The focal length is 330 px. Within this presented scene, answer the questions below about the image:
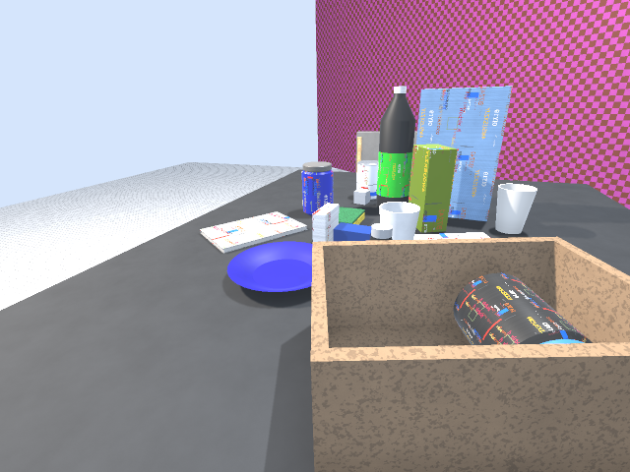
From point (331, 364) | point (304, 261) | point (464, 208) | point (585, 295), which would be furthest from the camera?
point (464, 208)

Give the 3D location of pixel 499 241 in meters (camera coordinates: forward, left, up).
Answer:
(0.388, -0.220, -0.006)

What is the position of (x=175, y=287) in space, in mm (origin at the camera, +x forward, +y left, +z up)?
(538, 230, -85)

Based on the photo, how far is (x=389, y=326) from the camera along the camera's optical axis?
42.8 cm

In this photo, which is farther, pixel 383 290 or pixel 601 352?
pixel 383 290

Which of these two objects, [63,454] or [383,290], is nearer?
[63,454]

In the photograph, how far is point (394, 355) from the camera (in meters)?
0.218

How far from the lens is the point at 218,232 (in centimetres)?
73.8

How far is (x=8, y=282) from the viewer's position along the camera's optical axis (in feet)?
6.821

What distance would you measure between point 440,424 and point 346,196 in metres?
0.844

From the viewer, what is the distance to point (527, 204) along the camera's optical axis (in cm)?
68.4

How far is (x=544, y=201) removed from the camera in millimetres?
943

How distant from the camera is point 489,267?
400mm

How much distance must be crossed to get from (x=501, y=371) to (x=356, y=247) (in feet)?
0.662

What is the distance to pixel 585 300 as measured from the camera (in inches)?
13.52

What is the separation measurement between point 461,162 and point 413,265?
0.485 m

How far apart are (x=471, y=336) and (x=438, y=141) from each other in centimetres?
55.6
